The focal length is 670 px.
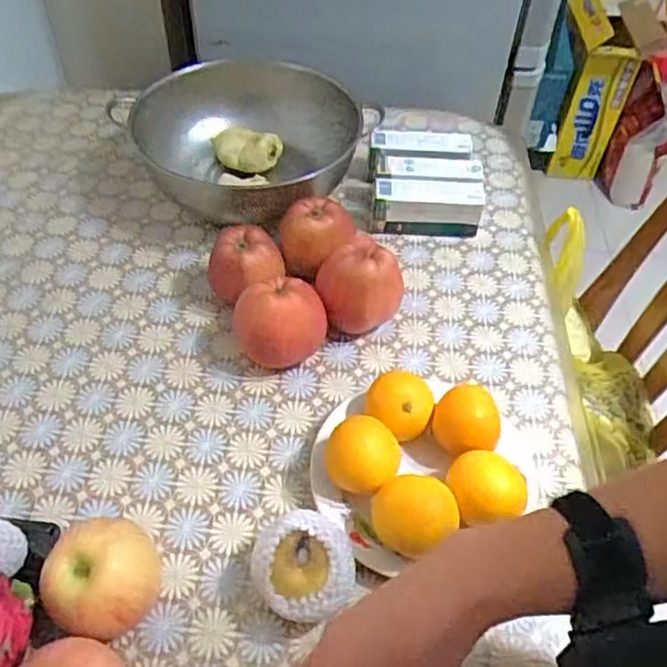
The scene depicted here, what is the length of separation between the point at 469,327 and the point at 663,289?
0.425 meters

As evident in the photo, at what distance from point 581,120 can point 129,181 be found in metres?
1.645

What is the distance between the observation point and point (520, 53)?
1029 millimetres

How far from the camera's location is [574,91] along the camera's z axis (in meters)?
2.022

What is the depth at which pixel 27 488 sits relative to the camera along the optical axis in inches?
23.61

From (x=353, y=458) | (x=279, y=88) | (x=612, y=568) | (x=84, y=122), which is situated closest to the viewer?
(x=612, y=568)

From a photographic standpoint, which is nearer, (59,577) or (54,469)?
(59,577)

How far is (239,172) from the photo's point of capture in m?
0.871

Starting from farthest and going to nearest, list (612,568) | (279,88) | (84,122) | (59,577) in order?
(84,122), (279,88), (59,577), (612,568)

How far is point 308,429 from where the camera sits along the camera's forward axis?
64.9cm

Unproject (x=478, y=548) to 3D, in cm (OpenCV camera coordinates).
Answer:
(8.0, 11.9, 37.0)

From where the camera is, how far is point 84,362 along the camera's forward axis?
691 mm

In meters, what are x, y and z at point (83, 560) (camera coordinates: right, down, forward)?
(-0.182, 0.166, 0.483)

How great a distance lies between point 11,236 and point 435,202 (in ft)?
1.685

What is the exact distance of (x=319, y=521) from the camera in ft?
1.754

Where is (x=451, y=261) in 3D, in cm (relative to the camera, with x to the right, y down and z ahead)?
(14.3, -8.7, 80.8)

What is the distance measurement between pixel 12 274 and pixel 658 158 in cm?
195.9

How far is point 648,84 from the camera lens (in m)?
2.004

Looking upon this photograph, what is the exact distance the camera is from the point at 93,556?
484mm

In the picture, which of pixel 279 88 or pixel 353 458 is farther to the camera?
pixel 279 88

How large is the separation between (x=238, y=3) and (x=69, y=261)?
1.869ft

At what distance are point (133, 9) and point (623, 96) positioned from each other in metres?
1.505

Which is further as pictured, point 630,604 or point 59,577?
point 59,577
